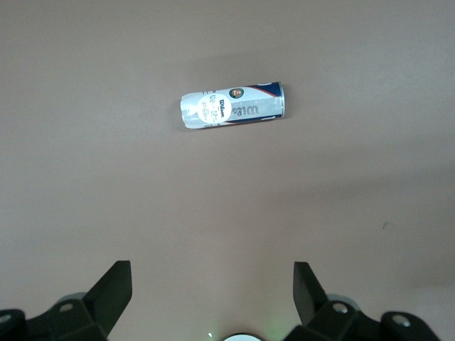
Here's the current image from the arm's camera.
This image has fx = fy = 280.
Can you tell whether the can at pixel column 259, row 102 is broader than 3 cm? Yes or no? Yes
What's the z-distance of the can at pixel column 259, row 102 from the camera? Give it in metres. I'd say 0.555 m.
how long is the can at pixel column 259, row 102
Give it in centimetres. Roughly 21.0 cm at its longest.
